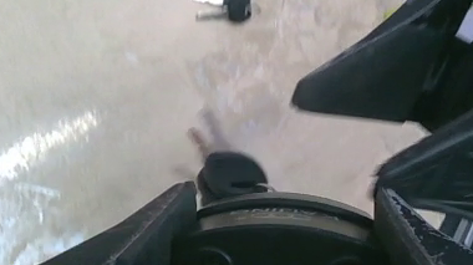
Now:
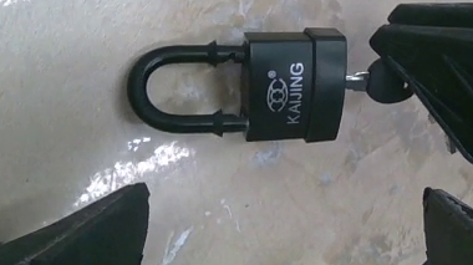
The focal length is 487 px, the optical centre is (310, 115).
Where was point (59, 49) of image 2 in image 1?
out of view
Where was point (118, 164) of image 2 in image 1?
out of view
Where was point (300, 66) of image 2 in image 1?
out of view
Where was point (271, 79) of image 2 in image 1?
out of view
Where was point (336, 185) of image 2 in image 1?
out of view
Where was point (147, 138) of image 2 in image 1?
out of view
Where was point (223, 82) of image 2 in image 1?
out of view
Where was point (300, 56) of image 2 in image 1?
out of view
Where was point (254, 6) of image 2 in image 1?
out of view
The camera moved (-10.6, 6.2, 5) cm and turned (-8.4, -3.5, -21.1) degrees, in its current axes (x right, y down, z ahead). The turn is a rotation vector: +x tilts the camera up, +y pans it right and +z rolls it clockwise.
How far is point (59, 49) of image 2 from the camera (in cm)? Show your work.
Same point in image 1: out of view, so can't triangulate
Depth by eye ~ 19.4 cm
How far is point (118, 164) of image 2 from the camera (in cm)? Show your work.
Same point in image 1: out of view, so can't triangulate
Depth by eye ~ 21.2 cm
